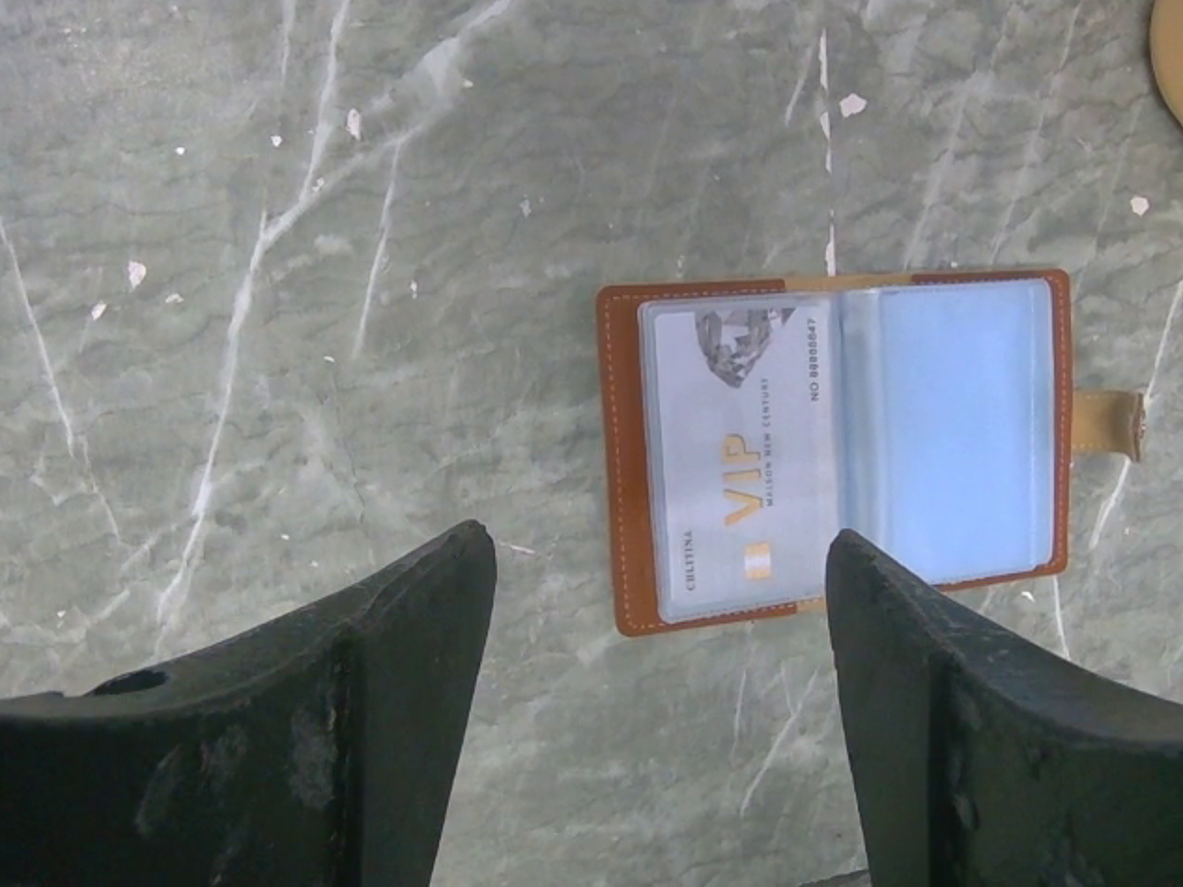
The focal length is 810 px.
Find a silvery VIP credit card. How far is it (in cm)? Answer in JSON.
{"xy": [741, 353], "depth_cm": 23.8}
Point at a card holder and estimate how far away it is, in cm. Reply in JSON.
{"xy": [834, 402], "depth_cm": 24.6}
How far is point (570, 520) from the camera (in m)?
0.240
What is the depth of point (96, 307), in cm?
20.3
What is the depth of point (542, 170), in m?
0.228
